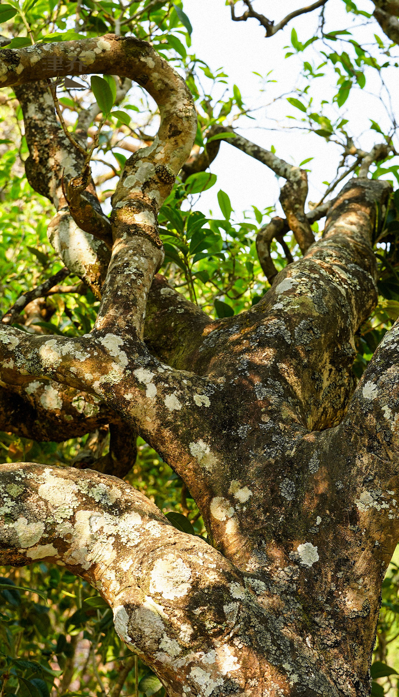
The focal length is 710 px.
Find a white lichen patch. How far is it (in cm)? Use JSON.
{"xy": [170, 577], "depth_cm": 69.0}
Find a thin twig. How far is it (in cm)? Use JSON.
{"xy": [63, 122], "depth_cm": 87.5}
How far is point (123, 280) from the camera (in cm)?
92.5
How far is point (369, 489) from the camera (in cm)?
72.1
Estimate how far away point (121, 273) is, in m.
0.933
